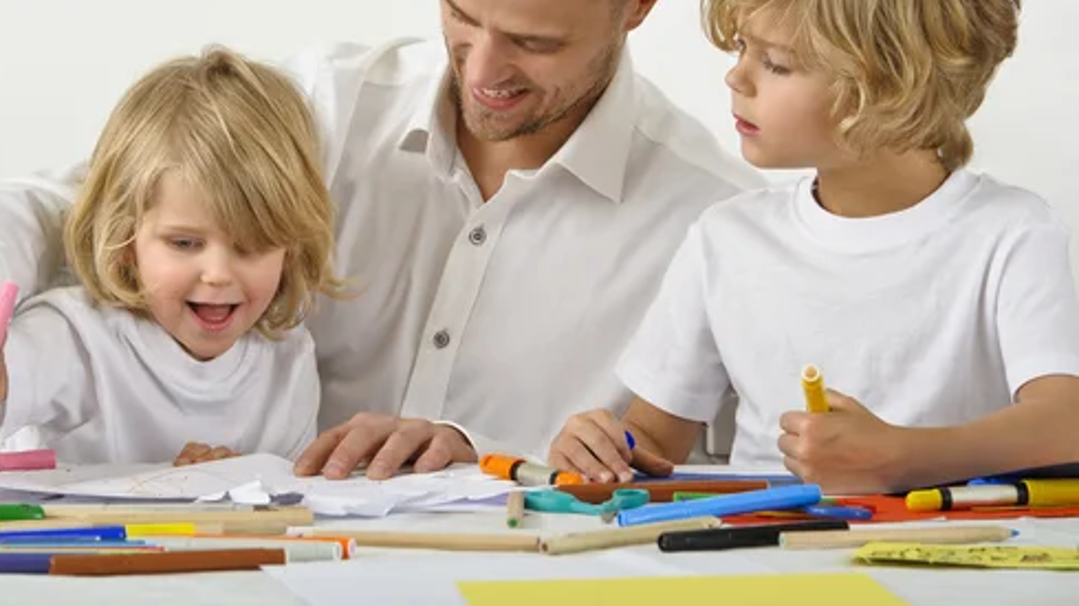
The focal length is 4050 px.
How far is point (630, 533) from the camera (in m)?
2.80
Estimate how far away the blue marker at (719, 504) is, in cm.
289.1
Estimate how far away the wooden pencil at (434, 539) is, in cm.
279.4
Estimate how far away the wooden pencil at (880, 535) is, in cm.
280.3
